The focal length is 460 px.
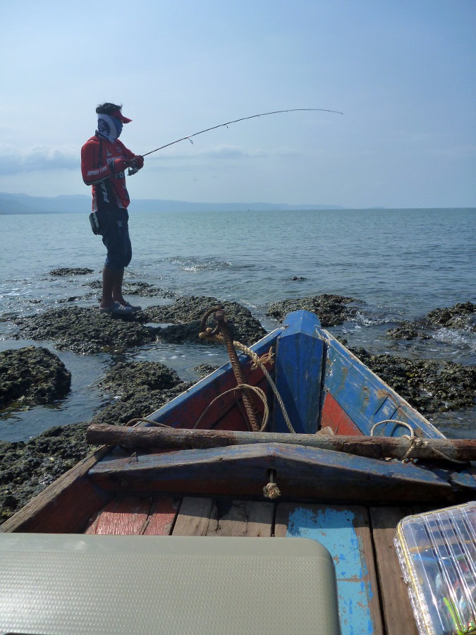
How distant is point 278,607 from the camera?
100cm

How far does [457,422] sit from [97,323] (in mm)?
6009

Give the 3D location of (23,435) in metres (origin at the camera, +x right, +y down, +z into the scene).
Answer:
(-2.27, 1.25, 4.90)

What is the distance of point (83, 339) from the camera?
26.0ft

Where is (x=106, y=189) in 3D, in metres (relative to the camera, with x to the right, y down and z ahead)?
(-2.18, -2.12, 7.66)

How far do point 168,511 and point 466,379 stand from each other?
5.59 m

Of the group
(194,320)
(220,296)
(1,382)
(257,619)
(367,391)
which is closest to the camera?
(257,619)

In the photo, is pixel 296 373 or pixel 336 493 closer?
pixel 336 493

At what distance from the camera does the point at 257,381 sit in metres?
4.34

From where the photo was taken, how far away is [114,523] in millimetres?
2170

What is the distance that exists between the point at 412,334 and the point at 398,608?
8.16m

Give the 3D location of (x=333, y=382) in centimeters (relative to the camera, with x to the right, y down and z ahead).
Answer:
(86, 58, 413)

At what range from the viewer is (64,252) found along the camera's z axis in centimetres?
2634

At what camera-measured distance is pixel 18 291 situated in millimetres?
13875

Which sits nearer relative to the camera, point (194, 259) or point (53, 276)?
point (53, 276)

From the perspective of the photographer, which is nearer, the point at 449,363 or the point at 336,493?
the point at 336,493

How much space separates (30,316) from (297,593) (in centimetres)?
1008

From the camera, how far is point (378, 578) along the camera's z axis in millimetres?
1812

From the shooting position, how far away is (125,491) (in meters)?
2.32

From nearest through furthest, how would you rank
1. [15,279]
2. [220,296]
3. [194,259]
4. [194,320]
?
[194,320] < [220,296] < [15,279] < [194,259]

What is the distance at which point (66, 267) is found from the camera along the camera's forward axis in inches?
794

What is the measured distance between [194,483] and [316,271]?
55.3 ft

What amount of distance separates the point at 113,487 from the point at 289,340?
2453mm
